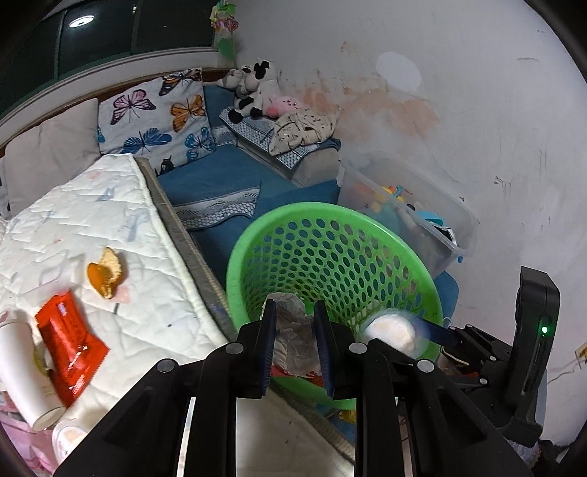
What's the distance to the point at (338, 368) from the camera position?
6.8 centimetres
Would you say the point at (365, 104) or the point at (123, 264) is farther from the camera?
The point at (365, 104)
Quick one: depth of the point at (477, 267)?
64.2 centimetres
